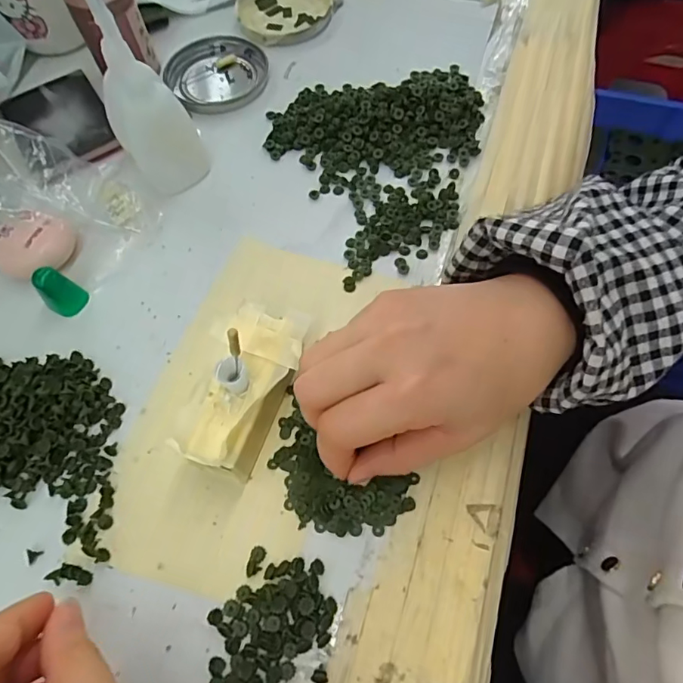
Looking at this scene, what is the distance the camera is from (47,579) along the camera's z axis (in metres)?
0.23

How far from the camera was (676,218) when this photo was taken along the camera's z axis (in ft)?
0.86

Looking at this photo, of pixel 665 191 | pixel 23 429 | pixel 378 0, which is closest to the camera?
pixel 23 429

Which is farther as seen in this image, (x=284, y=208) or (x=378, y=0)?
(x=378, y=0)

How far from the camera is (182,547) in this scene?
0.24 meters

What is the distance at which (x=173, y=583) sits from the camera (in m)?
0.23

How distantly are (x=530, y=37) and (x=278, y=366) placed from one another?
0.34 metres

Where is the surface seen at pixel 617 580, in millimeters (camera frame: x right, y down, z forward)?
(152, 132, 275)

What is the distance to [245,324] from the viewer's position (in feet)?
0.84

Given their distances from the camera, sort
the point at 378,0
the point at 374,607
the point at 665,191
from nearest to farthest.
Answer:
the point at 374,607 → the point at 665,191 → the point at 378,0

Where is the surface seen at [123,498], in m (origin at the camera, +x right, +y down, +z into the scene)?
(-0.111, 0.080, 0.253)

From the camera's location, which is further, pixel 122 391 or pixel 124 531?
pixel 122 391

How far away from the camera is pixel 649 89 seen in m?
1.10

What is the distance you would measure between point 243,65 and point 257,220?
161mm

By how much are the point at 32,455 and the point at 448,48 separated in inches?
17.05

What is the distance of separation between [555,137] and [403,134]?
103 mm

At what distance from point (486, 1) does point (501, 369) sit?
0.38m

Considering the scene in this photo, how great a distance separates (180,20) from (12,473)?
0.39 metres

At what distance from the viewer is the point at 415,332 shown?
208 mm

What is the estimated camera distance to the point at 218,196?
33.5 cm

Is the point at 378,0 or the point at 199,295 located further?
the point at 378,0

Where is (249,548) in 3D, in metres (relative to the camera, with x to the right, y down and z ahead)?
(-0.044, 0.099, 0.239)

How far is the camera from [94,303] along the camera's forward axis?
1.004ft
